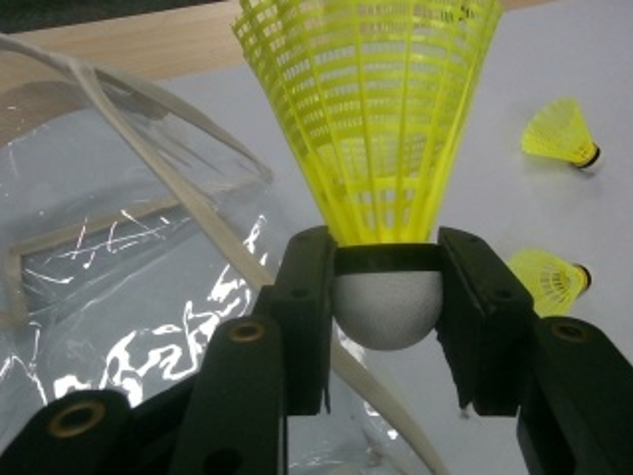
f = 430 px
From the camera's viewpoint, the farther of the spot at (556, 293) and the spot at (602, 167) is the spot at (602, 167).
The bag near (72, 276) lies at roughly 32.9 cm from the camera.
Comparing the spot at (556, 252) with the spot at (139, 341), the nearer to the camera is the spot at (139, 341).
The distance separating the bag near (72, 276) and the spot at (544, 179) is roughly 43.5 cm.
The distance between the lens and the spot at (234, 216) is 36.3 cm.
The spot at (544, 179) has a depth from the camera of 42.4 cm.
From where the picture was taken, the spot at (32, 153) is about 34.9 cm away.
